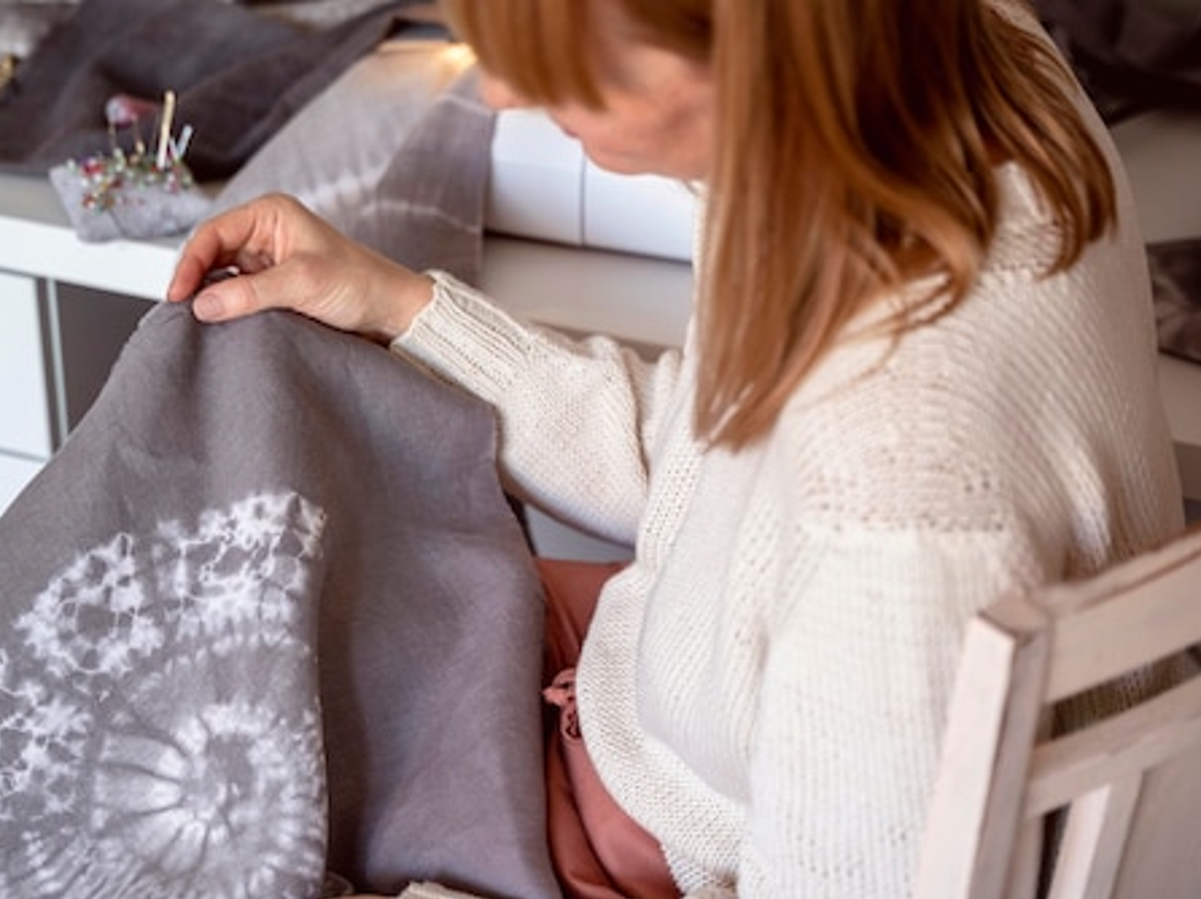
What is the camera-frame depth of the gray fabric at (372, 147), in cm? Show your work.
Opposite edges: (214, 202), (487, 202)
Actual size across the view ≈ 18.6 cm
Size in the image = 487 - 214 = 273 px
Focal length ≈ 2050 px
Depth = focal length × actual size / size in the image = 2050 × 18.6 / 273 = 139.7 cm
